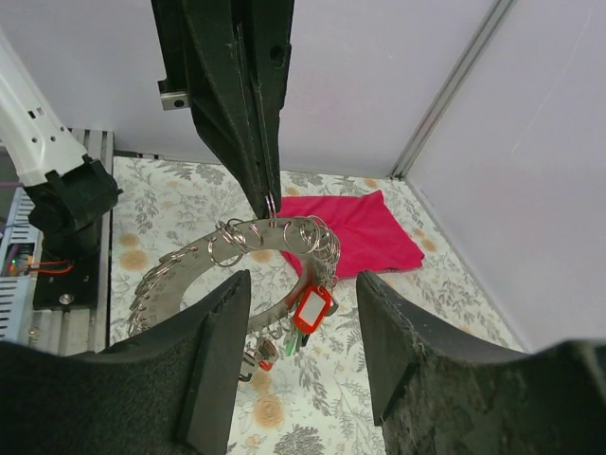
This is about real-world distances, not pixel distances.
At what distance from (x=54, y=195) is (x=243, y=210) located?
338mm

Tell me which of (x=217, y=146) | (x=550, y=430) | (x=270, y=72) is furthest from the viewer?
(x=217, y=146)

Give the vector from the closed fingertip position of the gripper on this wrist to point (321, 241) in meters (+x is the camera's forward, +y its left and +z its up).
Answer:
(0.079, -0.010, 0.013)

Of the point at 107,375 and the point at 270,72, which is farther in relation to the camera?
the point at 270,72

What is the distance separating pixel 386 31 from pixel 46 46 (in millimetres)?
616

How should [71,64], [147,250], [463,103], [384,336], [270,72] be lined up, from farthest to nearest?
[463,103]
[71,64]
[147,250]
[270,72]
[384,336]

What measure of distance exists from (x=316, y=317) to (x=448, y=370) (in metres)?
0.225

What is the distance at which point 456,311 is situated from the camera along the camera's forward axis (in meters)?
0.714

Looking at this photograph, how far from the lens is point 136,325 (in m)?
0.215

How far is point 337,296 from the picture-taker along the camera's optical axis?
0.637 m

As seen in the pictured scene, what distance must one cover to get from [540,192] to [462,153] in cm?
21.5

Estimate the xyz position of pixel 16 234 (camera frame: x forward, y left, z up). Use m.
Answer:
(0.513, 0.406, -0.004)

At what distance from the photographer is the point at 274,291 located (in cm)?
59.9

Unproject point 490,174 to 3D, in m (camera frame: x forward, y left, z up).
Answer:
(0.805, -0.401, 0.124)

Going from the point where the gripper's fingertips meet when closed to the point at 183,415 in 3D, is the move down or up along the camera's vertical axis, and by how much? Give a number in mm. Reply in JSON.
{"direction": "down", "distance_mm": 17}

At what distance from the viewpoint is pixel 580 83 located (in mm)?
643

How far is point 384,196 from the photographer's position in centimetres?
91.4

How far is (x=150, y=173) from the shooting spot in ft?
2.262

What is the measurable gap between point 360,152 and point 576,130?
46.8cm

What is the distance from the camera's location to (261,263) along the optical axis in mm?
630

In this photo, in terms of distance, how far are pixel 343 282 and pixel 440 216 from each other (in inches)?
15.76

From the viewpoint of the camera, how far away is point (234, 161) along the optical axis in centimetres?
21.2

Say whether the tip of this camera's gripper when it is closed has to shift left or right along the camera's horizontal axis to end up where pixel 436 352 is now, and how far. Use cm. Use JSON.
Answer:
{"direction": "right", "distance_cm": 2.5}

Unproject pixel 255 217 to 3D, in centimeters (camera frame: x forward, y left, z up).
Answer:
(70.2, 9.7, 2.7)

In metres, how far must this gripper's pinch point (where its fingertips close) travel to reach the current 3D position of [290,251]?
0.072

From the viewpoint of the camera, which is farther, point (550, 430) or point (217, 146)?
point (217, 146)

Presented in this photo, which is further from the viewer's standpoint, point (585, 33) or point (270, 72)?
point (585, 33)
